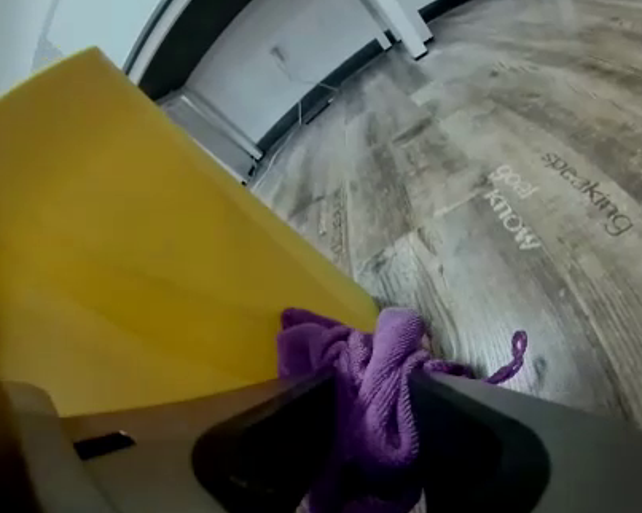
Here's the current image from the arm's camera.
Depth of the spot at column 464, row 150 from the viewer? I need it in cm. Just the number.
26.6
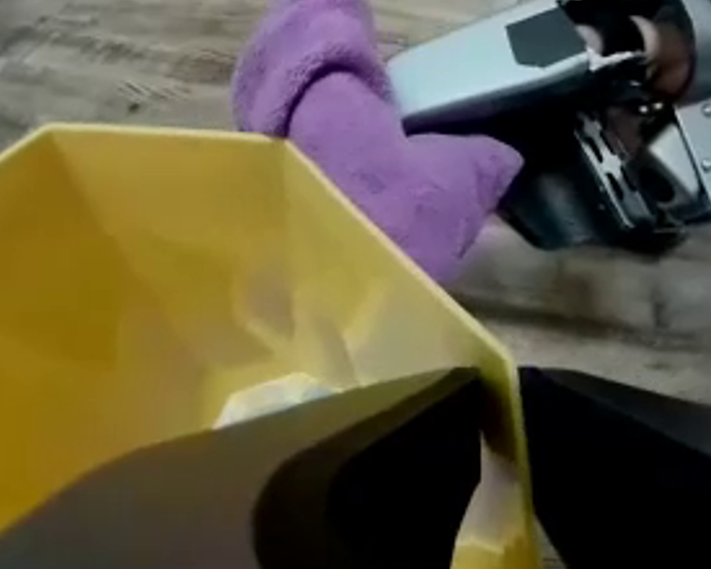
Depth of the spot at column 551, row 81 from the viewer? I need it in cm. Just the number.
9.6
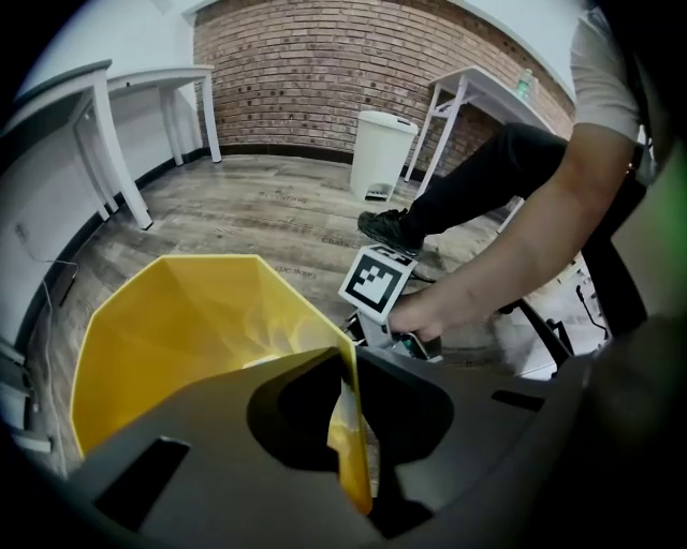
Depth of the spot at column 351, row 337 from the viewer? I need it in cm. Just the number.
20.4
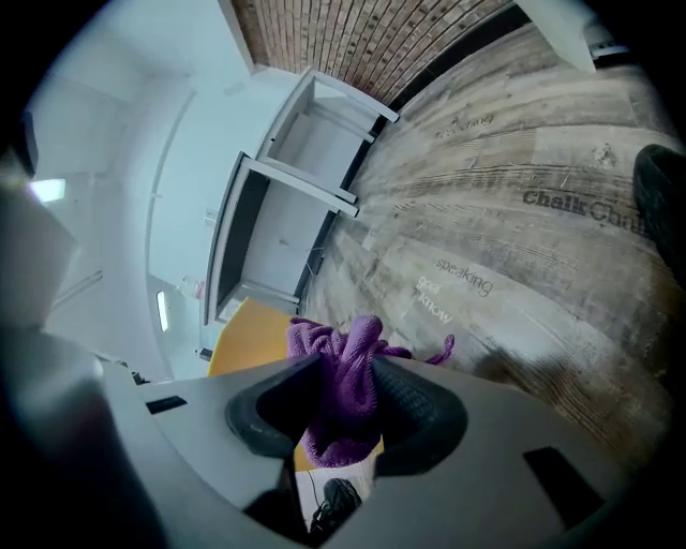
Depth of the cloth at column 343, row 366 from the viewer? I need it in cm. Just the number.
9.8
